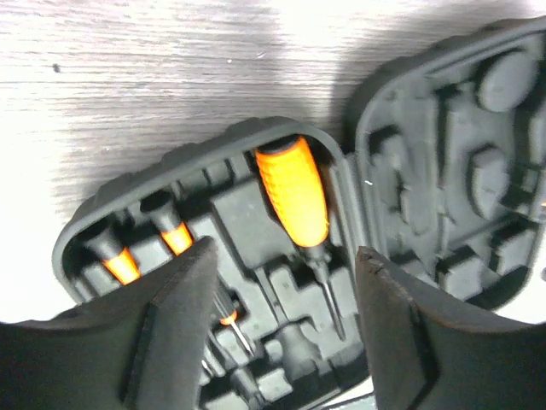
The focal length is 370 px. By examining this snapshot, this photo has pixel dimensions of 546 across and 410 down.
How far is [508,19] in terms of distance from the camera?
199mm

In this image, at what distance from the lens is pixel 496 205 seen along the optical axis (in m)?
0.266

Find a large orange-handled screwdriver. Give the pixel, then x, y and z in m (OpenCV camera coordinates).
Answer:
(294,192), at (0.011, -0.006, 0.180)

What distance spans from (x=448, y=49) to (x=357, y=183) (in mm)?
78

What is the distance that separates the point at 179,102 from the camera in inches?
6.84

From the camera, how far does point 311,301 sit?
0.237 m

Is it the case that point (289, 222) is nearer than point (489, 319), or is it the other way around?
point (489, 319)

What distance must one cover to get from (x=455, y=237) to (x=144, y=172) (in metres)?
0.224

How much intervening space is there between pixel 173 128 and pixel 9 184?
76 millimetres

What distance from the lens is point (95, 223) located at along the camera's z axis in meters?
0.172

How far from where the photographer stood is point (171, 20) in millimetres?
155

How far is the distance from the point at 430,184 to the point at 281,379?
0.181 meters

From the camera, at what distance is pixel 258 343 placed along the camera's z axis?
0.840ft

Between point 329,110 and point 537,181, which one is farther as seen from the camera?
point 537,181

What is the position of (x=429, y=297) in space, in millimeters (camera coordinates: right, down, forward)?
(38, 22, 87)

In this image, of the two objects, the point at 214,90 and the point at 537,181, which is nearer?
the point at 214,90

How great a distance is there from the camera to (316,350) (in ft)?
0.920

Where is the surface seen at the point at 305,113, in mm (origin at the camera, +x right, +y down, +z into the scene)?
(18, -49, 197)
